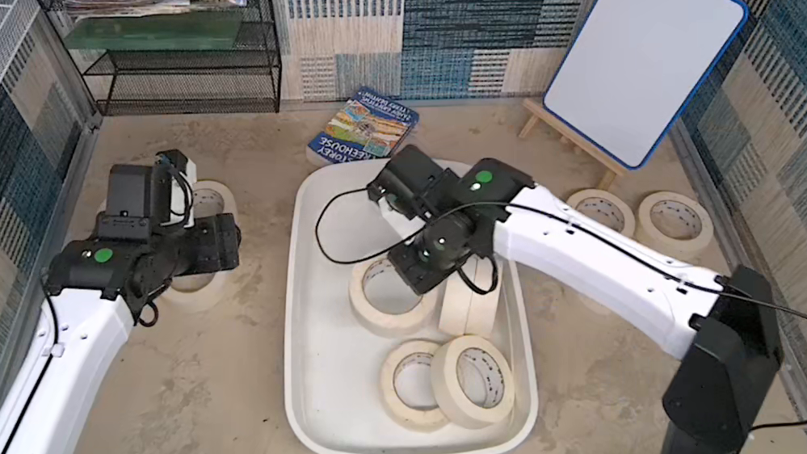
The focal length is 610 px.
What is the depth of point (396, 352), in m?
0.88
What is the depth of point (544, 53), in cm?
120.0
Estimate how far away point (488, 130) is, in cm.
119.5
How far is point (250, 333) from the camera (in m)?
0.94
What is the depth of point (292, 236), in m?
0.93
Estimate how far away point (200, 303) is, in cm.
94.9
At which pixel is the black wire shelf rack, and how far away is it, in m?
(210, 47), 0.955 m
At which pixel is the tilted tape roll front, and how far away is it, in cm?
(472, 383), 87.5 cm
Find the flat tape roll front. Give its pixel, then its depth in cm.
(412, 417), 81.9 cm
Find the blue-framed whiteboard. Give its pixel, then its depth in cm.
(652, 31), 86.7 cm
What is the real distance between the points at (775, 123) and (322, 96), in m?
0.80
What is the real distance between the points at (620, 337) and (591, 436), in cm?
16.2
